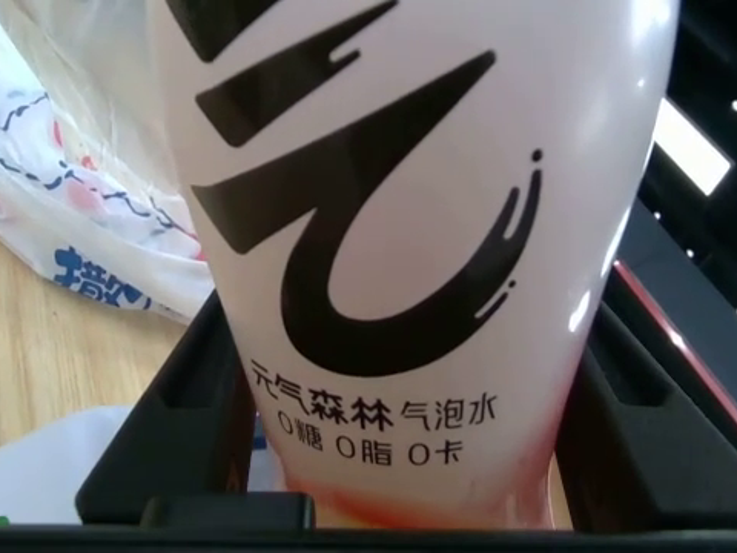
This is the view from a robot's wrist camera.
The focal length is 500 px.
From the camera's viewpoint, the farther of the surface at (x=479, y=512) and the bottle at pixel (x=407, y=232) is the surface at (x=479, y=512).
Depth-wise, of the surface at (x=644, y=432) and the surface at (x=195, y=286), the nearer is the surface at (x=644, y=432).
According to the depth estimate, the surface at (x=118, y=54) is 36cm from the camera.
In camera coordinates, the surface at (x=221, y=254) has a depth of 7cm.
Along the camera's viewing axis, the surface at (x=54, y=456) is 17cm out.
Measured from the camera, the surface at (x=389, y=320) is 6cm away.
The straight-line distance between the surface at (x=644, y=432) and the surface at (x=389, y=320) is 4cm.
